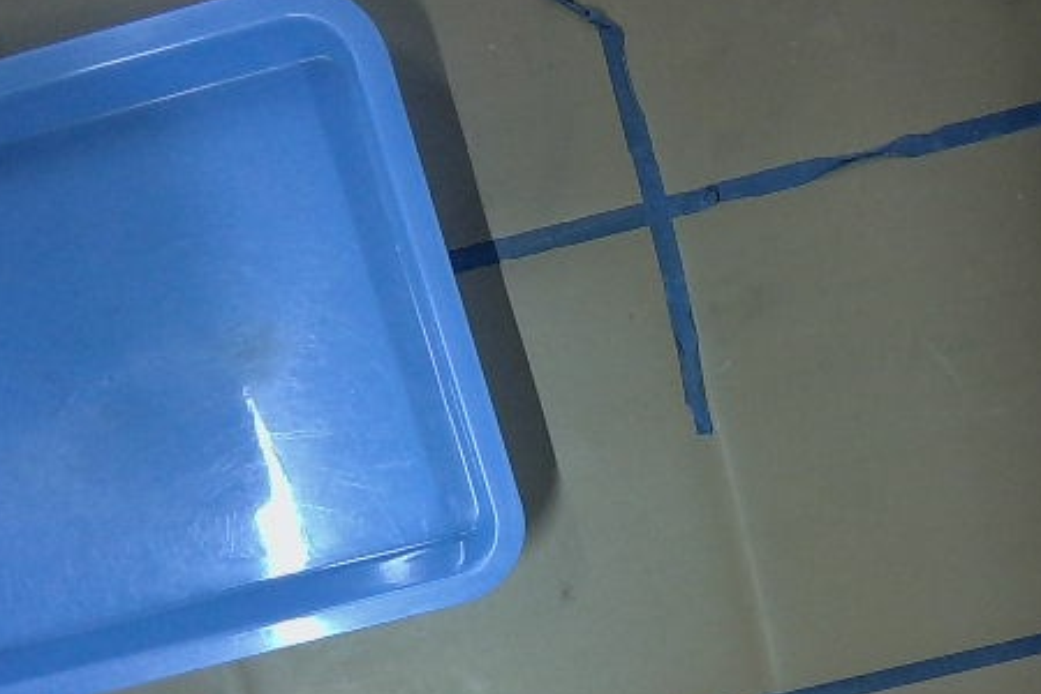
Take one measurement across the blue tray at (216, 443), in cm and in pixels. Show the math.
True span ~ 26.2 cm
Edge pixels: (78, 41), (233, 658)
Span in pixels = sqrt((233 - 78)**2 + (658 - 41)**2) = 636 px
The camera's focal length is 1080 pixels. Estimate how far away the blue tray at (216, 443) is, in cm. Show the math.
Distance from the camera = focal length * true span / span in pixels = 1080 * 26.2 / 636 = 44.5 cm
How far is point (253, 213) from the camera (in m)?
0.466
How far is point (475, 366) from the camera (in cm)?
45.0
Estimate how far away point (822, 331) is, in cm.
47.9
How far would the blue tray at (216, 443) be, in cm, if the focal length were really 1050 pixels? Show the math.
Distance from the camera = focal length * true span / span in pixels = 1050 * 26.2 / 636 = 43.3 cm
